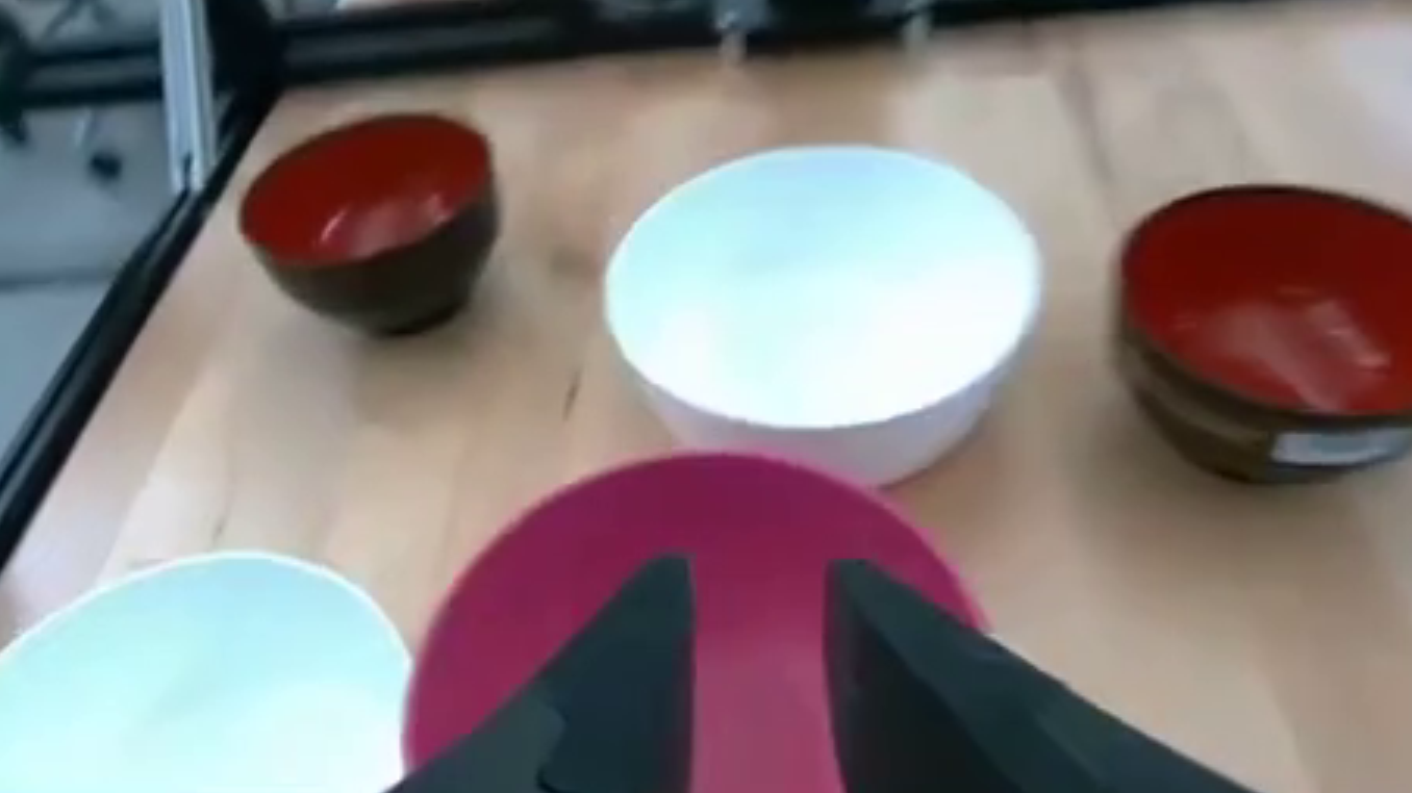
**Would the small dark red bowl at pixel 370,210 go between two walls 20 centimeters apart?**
Yes

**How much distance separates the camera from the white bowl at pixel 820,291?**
It's roughly 45.0 centimeters from the lens.

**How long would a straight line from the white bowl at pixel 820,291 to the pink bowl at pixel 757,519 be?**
approx 17.2 centimeters

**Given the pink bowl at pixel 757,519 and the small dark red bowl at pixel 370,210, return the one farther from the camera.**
The farther one is the small dark red bowl.

